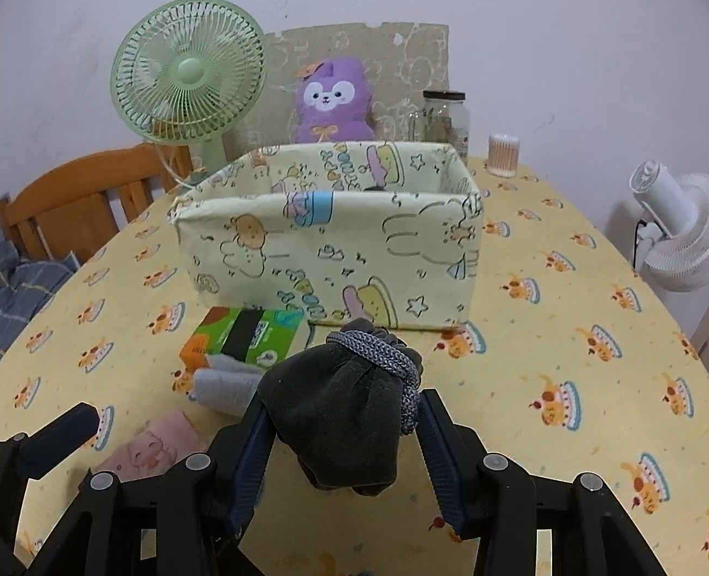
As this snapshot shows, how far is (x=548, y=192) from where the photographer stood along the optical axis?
1.519ft

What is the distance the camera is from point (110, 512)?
0.047 meters

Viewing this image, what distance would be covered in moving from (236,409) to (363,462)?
104mm

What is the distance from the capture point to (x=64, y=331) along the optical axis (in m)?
0.249

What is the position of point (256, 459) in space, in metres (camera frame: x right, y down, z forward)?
(-0.027, 0.047, 0.082)

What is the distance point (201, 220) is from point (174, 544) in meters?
0.182

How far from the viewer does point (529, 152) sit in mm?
599

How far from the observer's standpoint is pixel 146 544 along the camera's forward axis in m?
0.106

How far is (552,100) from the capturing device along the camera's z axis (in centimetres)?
52.5

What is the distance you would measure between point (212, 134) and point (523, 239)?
42.3 centimetres

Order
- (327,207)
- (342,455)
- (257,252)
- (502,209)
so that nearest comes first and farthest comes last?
(342,455)
(327,207)
(257,252)
(502,209)

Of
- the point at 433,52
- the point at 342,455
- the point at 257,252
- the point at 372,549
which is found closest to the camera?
the point at 342,455

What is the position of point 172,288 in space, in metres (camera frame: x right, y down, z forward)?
(-0.176, -0.002, 0.294)

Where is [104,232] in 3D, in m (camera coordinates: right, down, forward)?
(-0.703, -0.171, 0.754)

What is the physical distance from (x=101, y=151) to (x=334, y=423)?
924 millimetres

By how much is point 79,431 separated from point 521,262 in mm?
360

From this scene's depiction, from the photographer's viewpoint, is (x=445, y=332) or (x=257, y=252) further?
(x=445, y=332)

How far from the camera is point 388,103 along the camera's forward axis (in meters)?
0.582

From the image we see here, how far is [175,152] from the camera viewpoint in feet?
2.037

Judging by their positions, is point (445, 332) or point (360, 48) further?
point (360, 48)

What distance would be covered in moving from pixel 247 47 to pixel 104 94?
52.4 cm

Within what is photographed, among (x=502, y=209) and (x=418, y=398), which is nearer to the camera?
(x=418, y=398)

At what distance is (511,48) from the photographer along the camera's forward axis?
0.479 m
